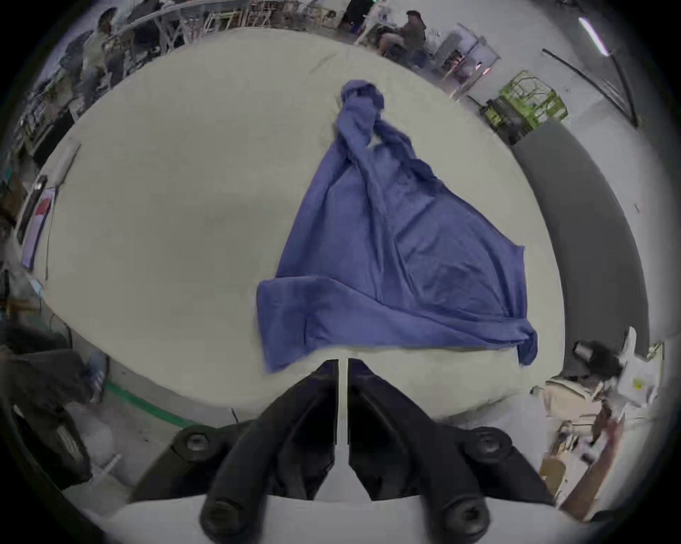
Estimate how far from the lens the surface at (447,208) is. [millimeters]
320 mm.
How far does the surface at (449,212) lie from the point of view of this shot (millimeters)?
319 mm.
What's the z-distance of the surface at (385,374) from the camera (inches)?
8.2 in.
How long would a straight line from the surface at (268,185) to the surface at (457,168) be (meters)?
0.441 m.
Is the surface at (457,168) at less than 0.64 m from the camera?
Yes.
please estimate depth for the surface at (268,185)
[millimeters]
222 mm.
